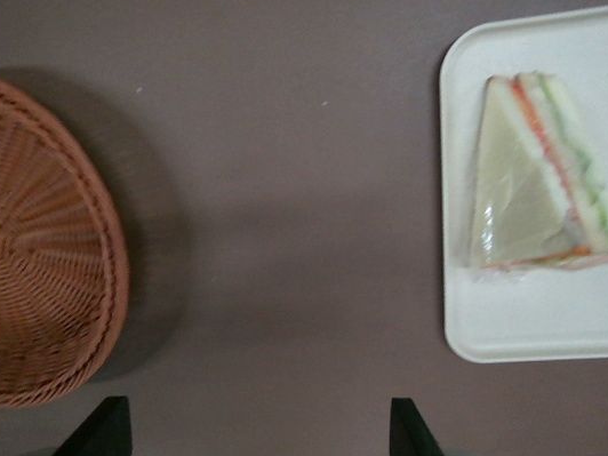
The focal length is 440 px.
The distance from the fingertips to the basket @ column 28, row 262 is 0.337 m.
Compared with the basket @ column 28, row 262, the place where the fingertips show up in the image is lower.
